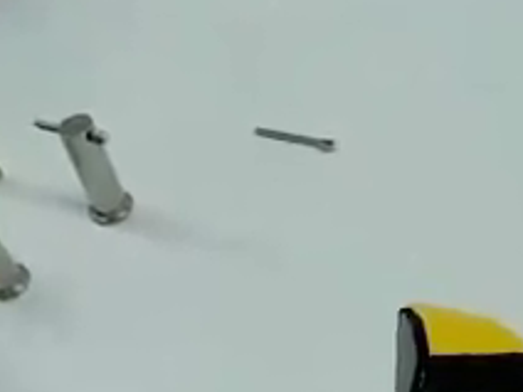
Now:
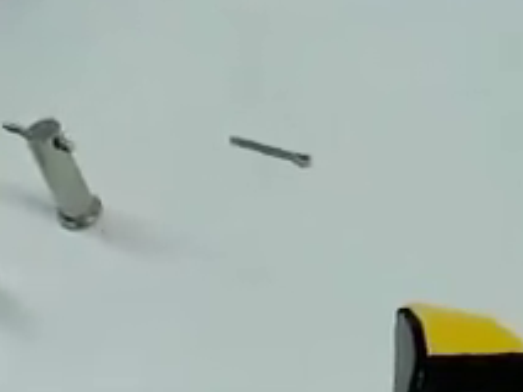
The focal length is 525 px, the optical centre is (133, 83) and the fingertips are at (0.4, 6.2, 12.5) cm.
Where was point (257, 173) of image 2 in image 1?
[281, 163]
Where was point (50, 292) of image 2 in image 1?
[82, 287]
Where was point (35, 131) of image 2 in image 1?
[68, 127]
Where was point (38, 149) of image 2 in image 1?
[70, 144]
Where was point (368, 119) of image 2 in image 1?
[383, 108]
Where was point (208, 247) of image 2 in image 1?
[239, 235]
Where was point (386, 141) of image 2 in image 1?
[400, 128]
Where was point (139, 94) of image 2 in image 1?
[162, 93]
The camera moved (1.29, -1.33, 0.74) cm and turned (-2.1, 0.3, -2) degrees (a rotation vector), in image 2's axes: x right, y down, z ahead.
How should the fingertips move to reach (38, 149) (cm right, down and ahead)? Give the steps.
Same point in image 1: (70, 144)
Lens distortion: small
Corrected for the turn = (70, 144) rotated by (2.1, -0.3, 2) degrees = (66, 122)
Parallax in x = 66 - 38 = 28 px
Pixels from centre = 66 - 133 = -67 px
Depth = (focal length * move right - pixels from centre * move ahead) / parallax = (525 * 1.29 - (-67) * 0.74) / 28 = (677.25 - (-49.58)) / 28 = 726.83 / 28 = 26.0 cm
Right of the camera = (x - centre x) * depth / focal length = (38 - 133) * 26.0 / 525 = -4.7 cm
Down from the camera = (y - centre y) * depth / focal length = (149 - 83) * 26.0 / 525 = 3.3 cm
Offset = (right, down, depth) - fingertips = (-4.7, 3.3, 26.0) - (0.4, 6.2, 12.5) = (-5.1, -2.9, 13.5) cm
Between the fingers? no
